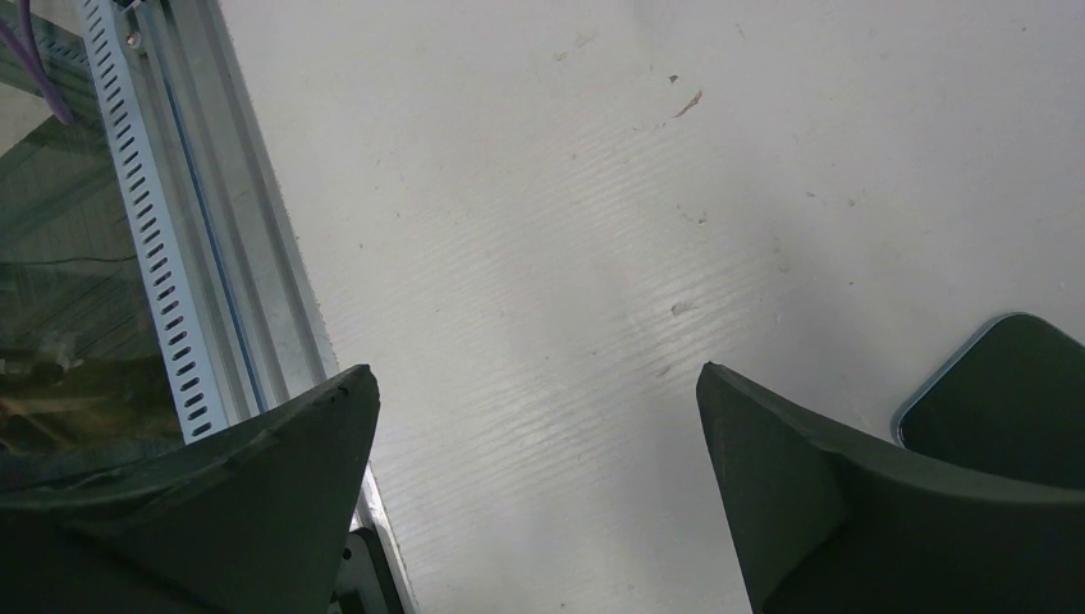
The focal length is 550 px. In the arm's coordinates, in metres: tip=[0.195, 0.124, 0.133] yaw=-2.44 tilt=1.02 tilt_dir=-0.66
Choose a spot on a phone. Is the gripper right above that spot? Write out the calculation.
Phone: at (992, 418)
Where the gripper would land: (625, 375)
Offset right in the image: about 0.147 m
Offset up in the image: about -0.018 m
Image right, in the arm's axes = (cos(yaw), sin(yaw)) = (cos(-2.44), sin(-2.44)) = (-0.764, -0.645)
Image up, in the arm's axes = (-sin(yaw), cos(yaw)) = (0.645, -0.764)
Move = offset right * image right + offset up * image up = 0.147 * (-0.764, -0.645) + (-0.018) * (0.645, -0.764) = (-0.124, -0.081) m
Goal = tip + move = (0.195, 0.124) + (-0.124, -0.081) = (0.071, 0.043) m
Distance to move = sqrt((-0.124)^2 + (-0.081)^2) = 0.148 m
Lined up (within 0.02 m)? 0.148 >= 0.02, so no
